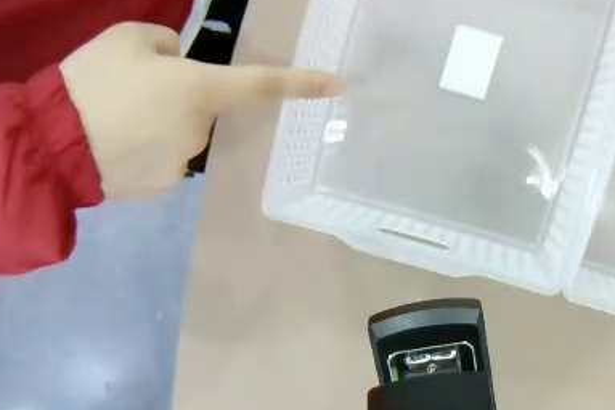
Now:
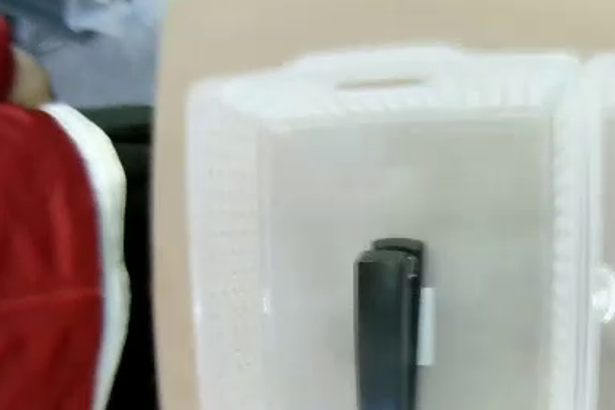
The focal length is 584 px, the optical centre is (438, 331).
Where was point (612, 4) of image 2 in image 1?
out of view
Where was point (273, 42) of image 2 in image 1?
out of view
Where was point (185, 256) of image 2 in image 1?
out of view
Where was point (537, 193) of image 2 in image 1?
out of view
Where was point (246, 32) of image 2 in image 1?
out of view
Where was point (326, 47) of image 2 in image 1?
out of view
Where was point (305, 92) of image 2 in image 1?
out of view
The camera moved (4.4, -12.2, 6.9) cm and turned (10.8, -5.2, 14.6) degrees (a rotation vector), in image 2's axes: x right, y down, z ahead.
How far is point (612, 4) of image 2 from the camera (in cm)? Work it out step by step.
Same point in image 1: out of view, so can't triangulate
Estimated depth ≈ 31.8 cm
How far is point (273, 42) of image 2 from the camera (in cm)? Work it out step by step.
Same point in image 1: out of view, so can't triangulate
Estimated depth ≈ 34.8 cm
